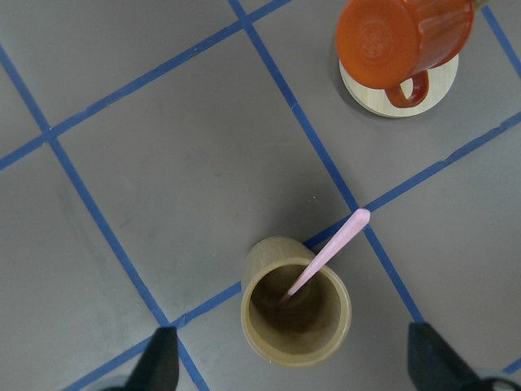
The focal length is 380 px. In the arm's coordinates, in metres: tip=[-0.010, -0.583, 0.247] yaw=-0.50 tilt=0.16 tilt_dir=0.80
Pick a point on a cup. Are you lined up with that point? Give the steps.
Cup: pixel (297, 333)
Spot straight below the gripper: (265, 260)
Offset right in the image ≈ 0.023 m
Offset up in the image ≈ -0.055 m
Image right, in the arm's axes = (cos(yaw), sin(yaw)) = (cos(-0.50), sin(-0.50)) = (0.878, -0.479)
Image up, in the arm's axes = (-sin(yaw), cos(yaw)) = (0.479, 0.878)
Move = offset right × image right + offset up × image up = 0.023 × (0.878, -0.479) + (-0.055) × (0.479, 0.878) = (-0.006, -0.059) m
New position = tip + move = (-0.010, -0.583) + (-0.006, -0.059) = (-0.016, -0.642) m
Length of the move = √((-0.006)² + (-0.059)²) = 0.059 m
Lined up (within 0.02 m)? 0.059 ≥ 0.02, so no
